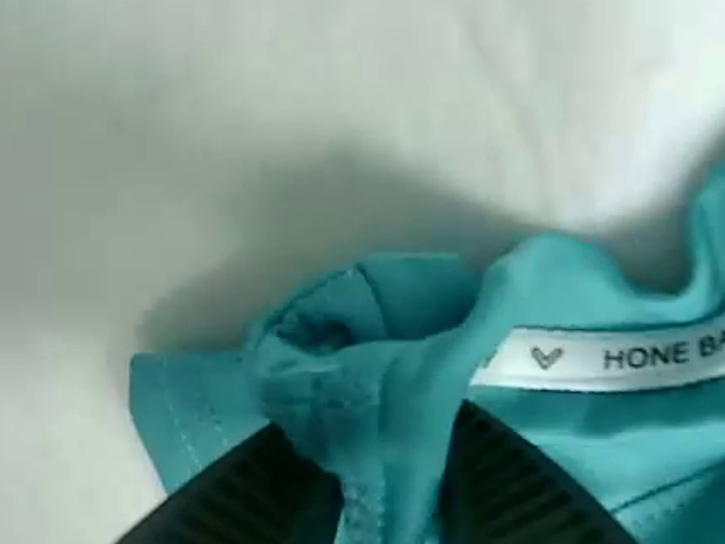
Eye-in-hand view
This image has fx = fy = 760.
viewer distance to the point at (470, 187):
11.6cm
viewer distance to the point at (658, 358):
11.4cm
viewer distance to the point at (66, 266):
12.7cm
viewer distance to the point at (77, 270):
12.7cm
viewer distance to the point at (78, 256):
12.6cm
